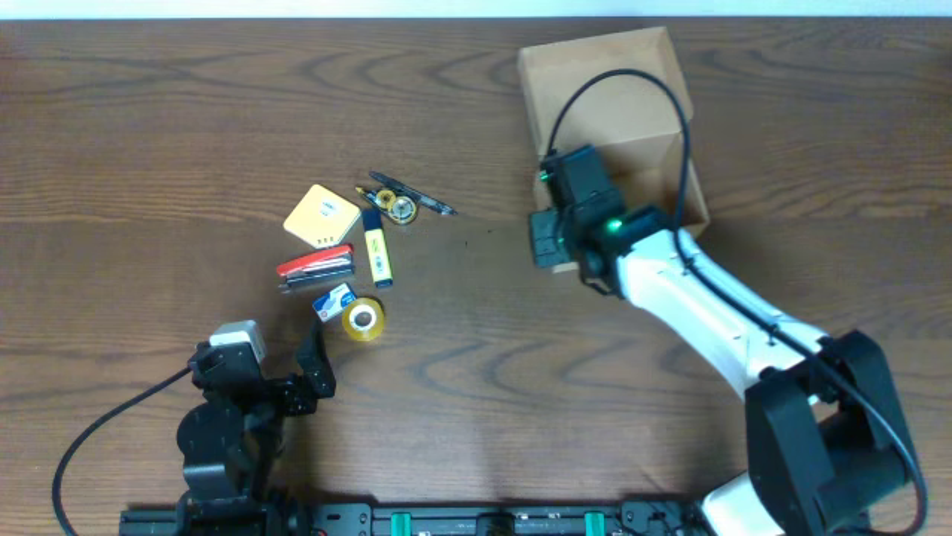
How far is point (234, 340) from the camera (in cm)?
76.5
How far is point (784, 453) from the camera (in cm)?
43.1
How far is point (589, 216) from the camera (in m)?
0.657
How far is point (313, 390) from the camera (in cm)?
73.5
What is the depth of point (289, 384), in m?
0.688
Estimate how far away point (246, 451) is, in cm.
60.2
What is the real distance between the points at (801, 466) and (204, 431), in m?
0.468
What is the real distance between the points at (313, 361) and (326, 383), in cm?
3.4
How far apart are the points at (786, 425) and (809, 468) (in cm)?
3.6
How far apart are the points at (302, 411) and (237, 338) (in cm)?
12.1
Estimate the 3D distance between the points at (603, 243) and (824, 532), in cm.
27.5
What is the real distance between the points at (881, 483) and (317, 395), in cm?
53.0
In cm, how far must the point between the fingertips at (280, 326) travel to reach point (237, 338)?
4.9
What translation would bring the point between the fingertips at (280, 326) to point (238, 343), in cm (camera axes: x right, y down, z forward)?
-4.8, 1.9, -0.1
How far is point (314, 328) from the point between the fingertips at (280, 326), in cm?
5.5
